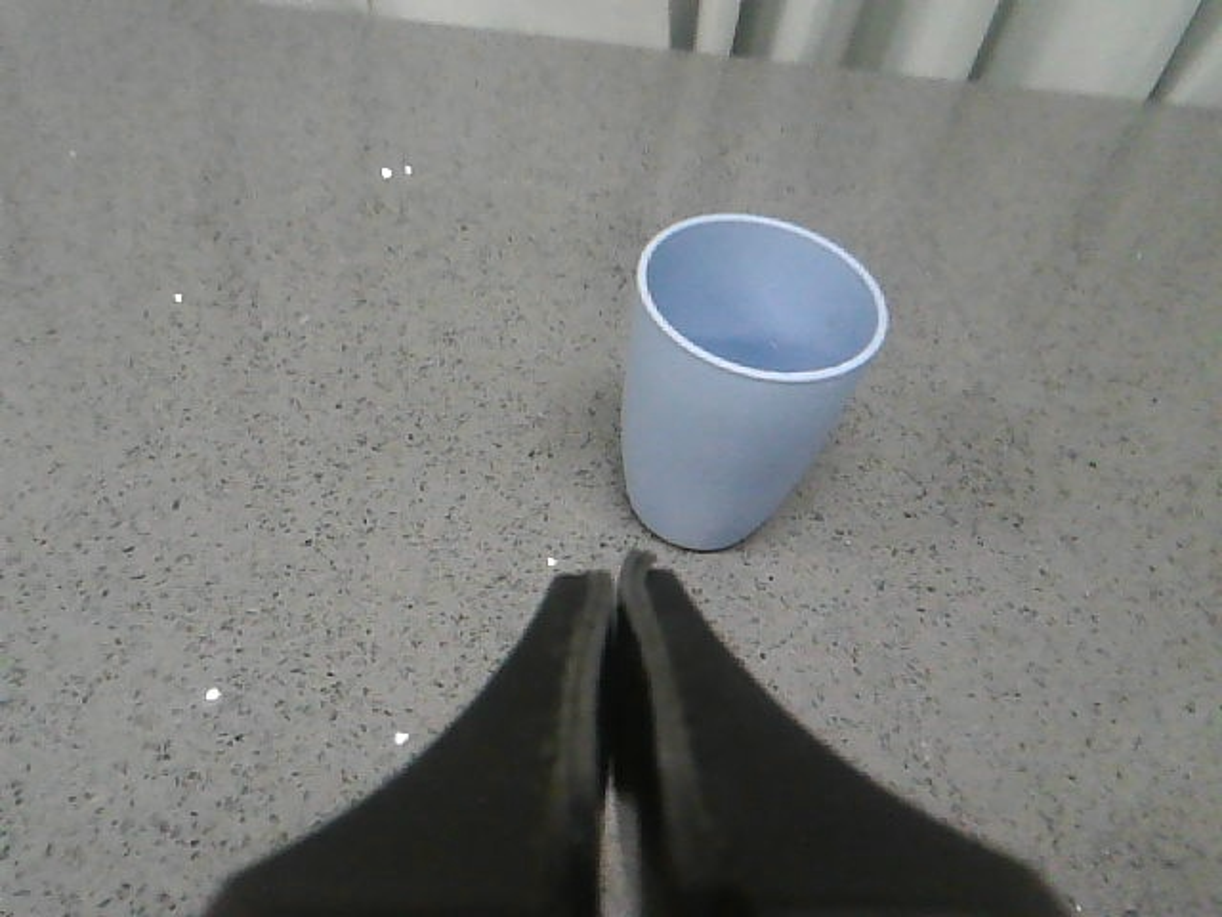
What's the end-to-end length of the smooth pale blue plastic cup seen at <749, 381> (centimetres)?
11.6
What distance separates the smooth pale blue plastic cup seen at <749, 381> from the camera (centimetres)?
25.9
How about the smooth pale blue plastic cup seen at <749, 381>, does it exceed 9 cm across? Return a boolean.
False
